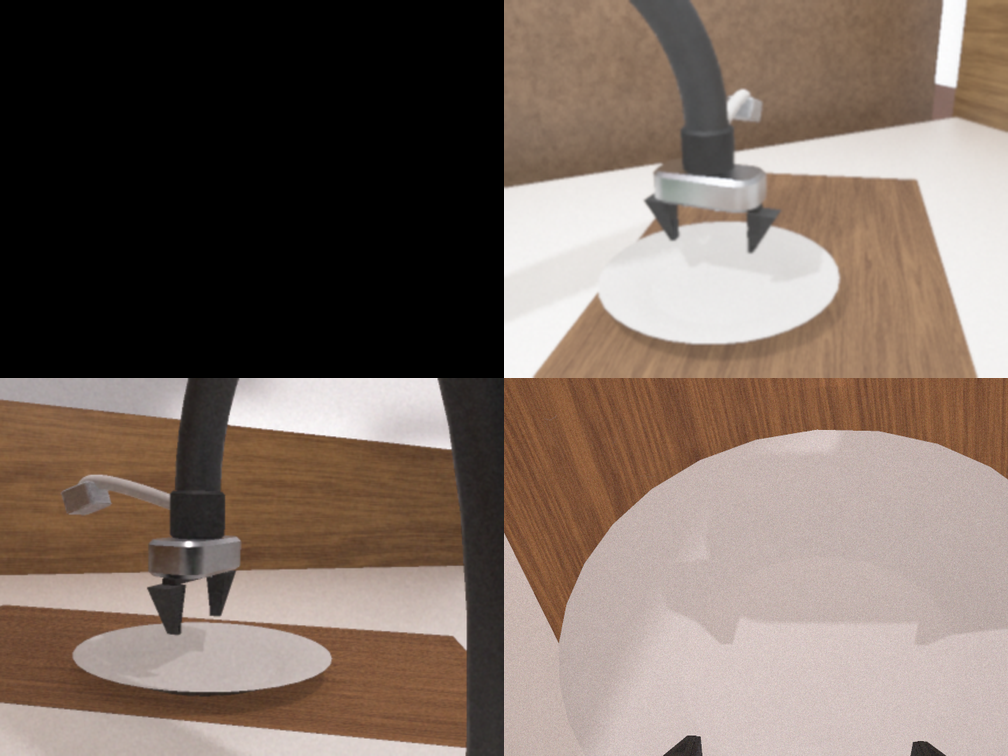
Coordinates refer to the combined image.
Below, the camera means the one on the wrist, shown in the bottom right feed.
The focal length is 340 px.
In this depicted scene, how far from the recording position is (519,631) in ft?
0.583

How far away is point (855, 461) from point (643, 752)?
17.6cm

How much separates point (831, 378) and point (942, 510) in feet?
0.215

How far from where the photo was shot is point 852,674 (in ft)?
0.556

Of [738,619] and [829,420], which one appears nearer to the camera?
[829,420]

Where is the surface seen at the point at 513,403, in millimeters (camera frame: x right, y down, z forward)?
(-95, -65, 140)

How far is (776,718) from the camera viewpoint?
0.597ft

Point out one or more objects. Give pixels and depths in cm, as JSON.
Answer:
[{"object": "plate", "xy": [831, 610], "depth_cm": 15.8}]

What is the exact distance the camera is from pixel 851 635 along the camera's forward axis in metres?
0.162

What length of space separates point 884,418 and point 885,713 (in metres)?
0.143

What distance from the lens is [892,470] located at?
0.122m

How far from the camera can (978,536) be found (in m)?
0.131

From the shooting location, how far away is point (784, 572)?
15.3cm

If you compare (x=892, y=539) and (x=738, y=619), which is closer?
(x=892, y=539)

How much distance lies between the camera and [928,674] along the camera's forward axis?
0.167 metres

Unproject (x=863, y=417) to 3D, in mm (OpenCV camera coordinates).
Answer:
(42, -59, 133)
